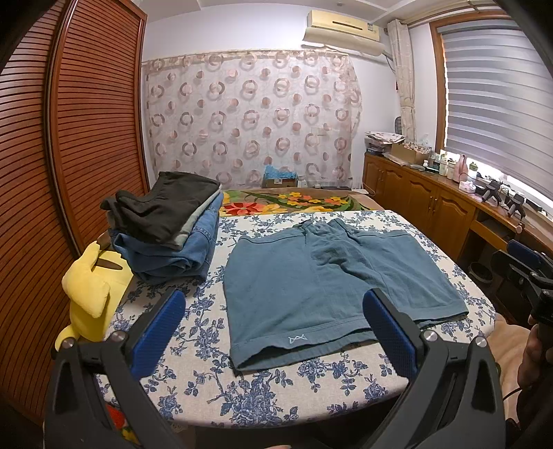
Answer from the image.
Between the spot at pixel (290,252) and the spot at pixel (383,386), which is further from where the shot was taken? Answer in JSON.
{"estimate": "spot at pixel (290,252)"}

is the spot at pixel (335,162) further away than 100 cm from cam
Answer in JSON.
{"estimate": true}

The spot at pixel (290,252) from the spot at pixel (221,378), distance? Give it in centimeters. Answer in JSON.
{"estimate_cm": 26.6}

